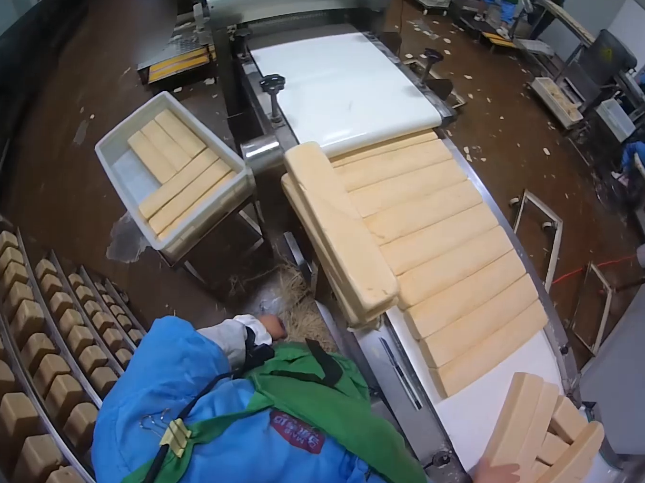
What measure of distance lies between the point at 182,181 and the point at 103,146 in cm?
44.4

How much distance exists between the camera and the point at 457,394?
55.8 cm

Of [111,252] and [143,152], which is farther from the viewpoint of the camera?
[111,252]

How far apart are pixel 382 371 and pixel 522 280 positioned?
0.433 meters

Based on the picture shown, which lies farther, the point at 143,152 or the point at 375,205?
the point at 143,152

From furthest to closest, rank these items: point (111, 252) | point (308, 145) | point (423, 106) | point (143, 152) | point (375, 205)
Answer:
point (111, 252) > point (143, 152) > point (423, 106) > point (375, 205) > point (308, 145)

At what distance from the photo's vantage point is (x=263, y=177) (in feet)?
2.076

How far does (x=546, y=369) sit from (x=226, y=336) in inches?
31.44

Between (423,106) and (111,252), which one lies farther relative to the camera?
(111,252)

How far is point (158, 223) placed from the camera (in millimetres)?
891

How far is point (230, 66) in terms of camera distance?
0.873 meters

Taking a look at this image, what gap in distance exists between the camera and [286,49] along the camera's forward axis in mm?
850

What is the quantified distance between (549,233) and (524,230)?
27.6cm

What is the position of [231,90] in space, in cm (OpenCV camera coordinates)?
(-34.8, -55.6, 94.8)

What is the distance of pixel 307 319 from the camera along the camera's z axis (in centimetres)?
144.6

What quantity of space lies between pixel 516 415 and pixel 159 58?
3.152 metres

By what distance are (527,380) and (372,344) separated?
431 mm

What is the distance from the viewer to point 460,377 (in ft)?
1.830

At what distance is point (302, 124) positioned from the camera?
2.326ft

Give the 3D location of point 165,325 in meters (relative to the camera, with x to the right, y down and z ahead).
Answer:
(-0.212, 0.114, 0.343)

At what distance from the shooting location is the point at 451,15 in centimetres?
270.7

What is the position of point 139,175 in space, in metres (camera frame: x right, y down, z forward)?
(-0.725, -0.250, 0.969)

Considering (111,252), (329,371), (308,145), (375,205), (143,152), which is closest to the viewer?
(329,371)
